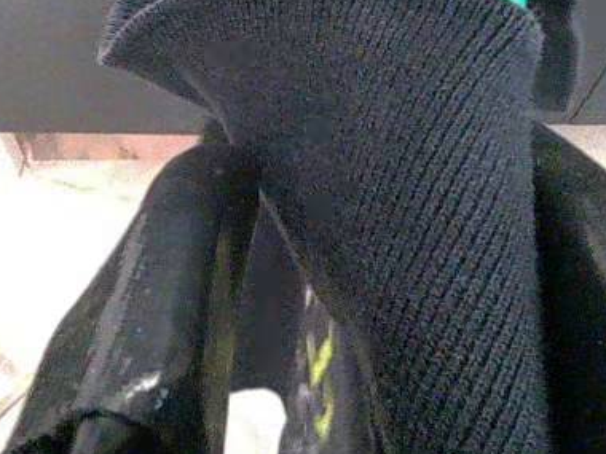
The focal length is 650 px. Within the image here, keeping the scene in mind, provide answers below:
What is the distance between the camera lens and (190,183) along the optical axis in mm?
82

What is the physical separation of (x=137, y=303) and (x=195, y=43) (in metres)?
0.04

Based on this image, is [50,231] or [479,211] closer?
[479,211]

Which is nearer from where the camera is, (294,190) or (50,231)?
(294,190)

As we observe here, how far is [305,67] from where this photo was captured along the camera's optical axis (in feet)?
0.24

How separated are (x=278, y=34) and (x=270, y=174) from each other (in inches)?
0.85

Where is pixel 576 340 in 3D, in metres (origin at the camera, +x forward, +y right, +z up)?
(0.064, 0.026, -0.011)

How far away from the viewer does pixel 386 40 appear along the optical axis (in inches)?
2.49

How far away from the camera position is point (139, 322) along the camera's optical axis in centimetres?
5.8

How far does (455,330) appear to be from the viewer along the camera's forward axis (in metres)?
0.06

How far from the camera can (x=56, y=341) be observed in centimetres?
6.4

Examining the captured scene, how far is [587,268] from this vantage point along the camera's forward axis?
63 millimetres

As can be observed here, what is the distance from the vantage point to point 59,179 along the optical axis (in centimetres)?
97.7

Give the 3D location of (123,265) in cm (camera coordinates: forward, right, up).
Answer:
(6.6, -1.9, -0.4)

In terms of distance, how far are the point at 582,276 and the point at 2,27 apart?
0.65 metres

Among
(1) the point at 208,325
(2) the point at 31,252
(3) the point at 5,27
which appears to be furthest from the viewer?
(2) the point at 31,252

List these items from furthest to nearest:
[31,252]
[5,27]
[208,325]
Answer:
[31,252] → [5,27] → [208,325]

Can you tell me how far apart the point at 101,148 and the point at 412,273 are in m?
1.01

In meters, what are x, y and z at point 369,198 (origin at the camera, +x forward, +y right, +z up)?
(0.065, 0.007, 0.003)

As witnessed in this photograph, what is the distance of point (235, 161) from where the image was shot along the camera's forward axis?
0.09 meters

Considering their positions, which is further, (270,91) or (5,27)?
(5,27)
